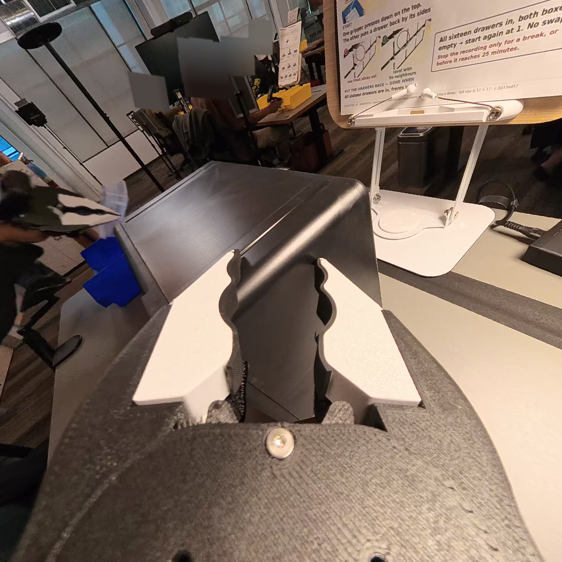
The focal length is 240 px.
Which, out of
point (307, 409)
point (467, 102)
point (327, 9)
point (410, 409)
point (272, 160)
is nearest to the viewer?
point (410, 409)

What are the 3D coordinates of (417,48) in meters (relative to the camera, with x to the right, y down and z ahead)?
(0.162, -0.275, 0.278)

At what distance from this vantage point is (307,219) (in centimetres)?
15.2

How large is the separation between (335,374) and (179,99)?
3.111 m

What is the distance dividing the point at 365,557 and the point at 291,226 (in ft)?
0.461

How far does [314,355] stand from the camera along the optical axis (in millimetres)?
203

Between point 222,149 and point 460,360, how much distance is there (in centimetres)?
245.7

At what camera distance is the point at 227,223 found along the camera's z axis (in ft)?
0.616

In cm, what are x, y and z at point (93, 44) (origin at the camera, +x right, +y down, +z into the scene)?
(-397.4, -501.1, 499.8)

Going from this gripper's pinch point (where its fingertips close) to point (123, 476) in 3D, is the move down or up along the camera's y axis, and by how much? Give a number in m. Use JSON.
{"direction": "down", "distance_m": 0.052}

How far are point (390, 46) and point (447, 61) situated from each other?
3.09 inches

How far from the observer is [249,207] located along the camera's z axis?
0.629 ft

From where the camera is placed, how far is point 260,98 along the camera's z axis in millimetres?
2323

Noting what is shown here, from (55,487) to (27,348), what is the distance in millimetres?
3589

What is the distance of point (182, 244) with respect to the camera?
0.193 metres

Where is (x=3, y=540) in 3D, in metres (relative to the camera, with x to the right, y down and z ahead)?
(-0.409, 0.383, 0.348)

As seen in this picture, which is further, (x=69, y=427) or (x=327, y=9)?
(x=327, y=9)

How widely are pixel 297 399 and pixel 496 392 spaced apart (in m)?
0.194

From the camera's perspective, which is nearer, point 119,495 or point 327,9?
point 119,495

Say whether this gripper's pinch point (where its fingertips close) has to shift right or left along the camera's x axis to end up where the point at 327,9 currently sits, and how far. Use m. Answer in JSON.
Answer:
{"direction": "right", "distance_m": 0.068}

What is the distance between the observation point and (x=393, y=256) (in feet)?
1.231

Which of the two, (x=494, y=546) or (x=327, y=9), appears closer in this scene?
(x=494, y=546)

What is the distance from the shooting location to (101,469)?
4.9 centimetres

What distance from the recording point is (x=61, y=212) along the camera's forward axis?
0.457 meters

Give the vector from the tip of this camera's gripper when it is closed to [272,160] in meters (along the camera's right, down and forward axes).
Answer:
(-0.102, -1.429, 2.679)

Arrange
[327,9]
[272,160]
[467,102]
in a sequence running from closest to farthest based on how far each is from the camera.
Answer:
[467,102], [327,9], [272,160]

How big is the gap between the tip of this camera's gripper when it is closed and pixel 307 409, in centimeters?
17.3
